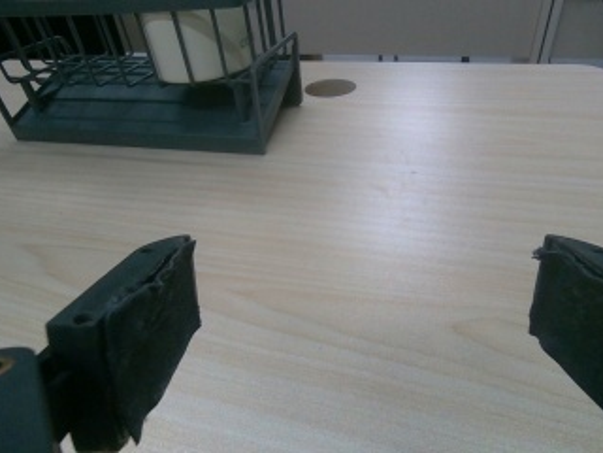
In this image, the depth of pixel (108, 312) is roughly 2.5 inches.
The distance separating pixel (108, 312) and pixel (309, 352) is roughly 4.3 inches.
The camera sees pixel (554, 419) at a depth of 5.1 inches.
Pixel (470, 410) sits 5.3 inches from the camera.
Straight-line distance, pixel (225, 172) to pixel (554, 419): 9.0 inches.
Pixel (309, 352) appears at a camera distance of 6.3 inches.
